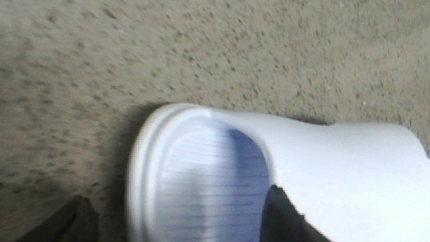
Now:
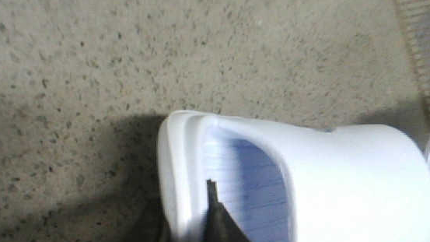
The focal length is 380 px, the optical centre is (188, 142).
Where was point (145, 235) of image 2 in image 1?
on the gripper
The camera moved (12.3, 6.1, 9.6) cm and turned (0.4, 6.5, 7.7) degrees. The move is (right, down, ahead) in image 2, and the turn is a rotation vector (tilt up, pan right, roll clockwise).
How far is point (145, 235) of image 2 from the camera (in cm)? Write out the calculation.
Match in image 1: it moves with the camera, so can't triangulate
Depth by eye ≈ 9.6 cm
